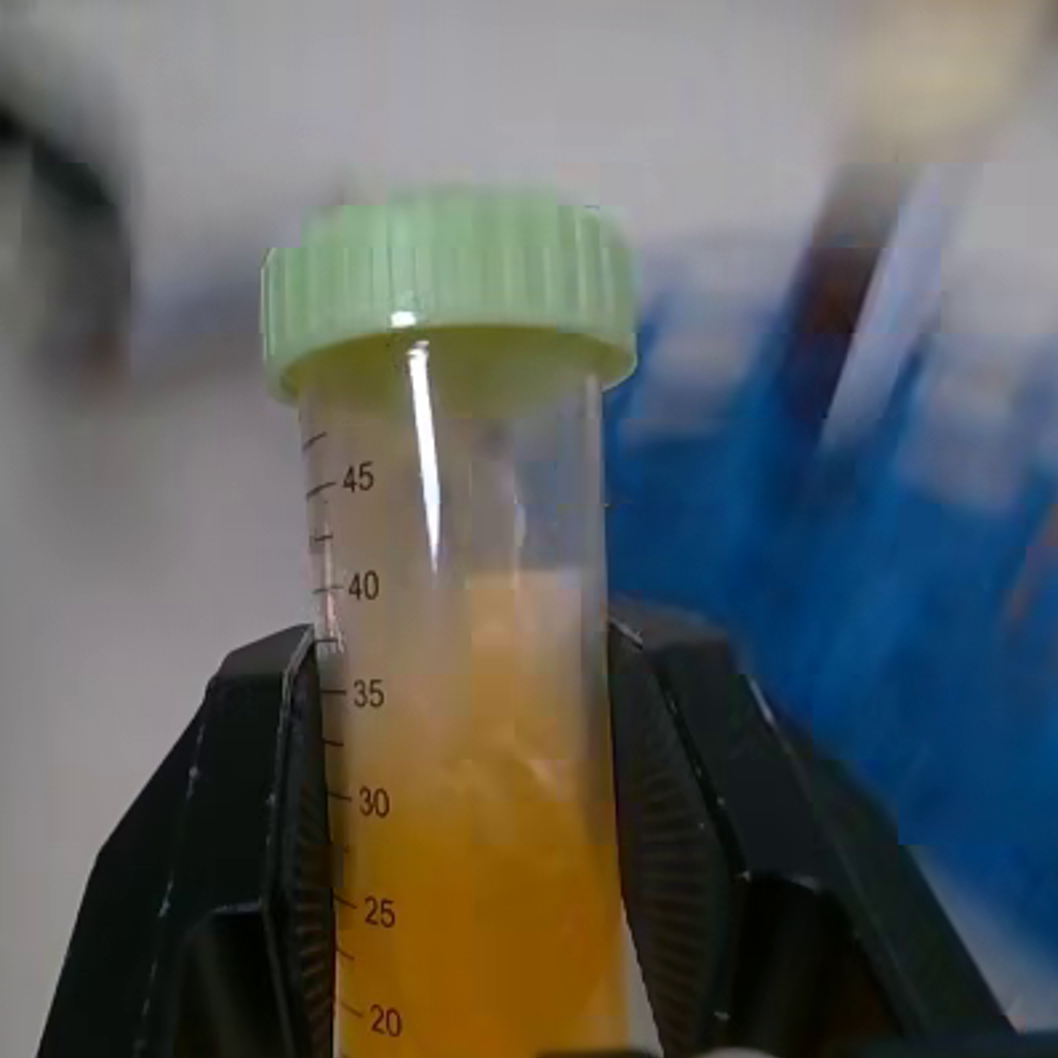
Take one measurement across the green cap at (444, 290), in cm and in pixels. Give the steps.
Actual size: about 3.3 cm
Edge pixels: (263, 298), (633, 283)
Size in the image = sqrt((633 - 263)^2 + (298 - 283)^2) = 370 px
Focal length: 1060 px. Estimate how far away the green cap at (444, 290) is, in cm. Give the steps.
Depth = focal length * actual size / size in the image = 1060 * 3.3 / 370 = 9.5 cm
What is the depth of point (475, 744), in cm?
8.8
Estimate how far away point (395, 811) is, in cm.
9.1
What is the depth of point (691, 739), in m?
0.077
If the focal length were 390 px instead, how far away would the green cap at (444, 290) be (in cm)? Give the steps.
Depth = focal length * actual size / size in the image = 390 * 3.3 / 370 = 3.5 cm
